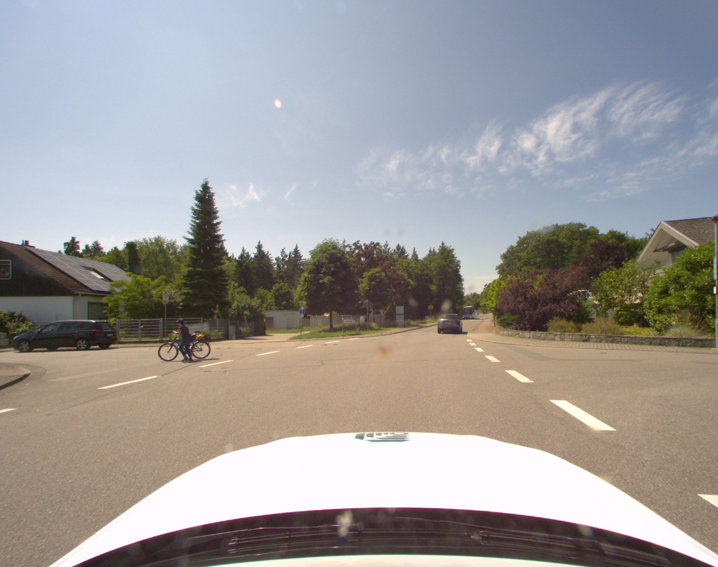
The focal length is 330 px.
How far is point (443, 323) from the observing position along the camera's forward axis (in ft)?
83.2

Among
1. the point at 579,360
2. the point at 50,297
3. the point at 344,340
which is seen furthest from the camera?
the point at 50,297

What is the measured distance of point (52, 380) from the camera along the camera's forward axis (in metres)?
9.00

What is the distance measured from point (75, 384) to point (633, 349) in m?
18.5

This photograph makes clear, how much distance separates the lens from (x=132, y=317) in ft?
85.8

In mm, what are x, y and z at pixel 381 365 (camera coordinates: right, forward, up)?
(647, 9274, -2322)

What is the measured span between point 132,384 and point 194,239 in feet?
76.5

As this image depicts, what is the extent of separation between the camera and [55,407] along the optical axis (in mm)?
6111

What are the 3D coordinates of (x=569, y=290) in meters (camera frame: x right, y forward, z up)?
(12.66, 19.18, -0.41)

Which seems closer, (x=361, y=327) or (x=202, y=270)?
(x=202, y=270)

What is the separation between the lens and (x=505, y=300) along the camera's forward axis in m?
22.7

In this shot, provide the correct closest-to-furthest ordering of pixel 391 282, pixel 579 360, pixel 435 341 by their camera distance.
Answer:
pixel 579 360, pixel 435 341, pixel 391 282

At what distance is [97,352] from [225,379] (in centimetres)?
1335

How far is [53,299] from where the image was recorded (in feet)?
81.2

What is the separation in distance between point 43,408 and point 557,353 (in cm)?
1359

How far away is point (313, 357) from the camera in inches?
465

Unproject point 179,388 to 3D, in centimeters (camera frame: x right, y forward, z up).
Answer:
(-385, 719, -225)

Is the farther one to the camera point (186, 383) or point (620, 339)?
point (620, 339)

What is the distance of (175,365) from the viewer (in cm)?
1115

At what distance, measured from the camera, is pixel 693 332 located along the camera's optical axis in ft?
43.5

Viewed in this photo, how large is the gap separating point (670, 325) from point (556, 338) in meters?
5.14

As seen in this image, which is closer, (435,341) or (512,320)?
(435,341)

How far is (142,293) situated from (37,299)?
21.0 feet
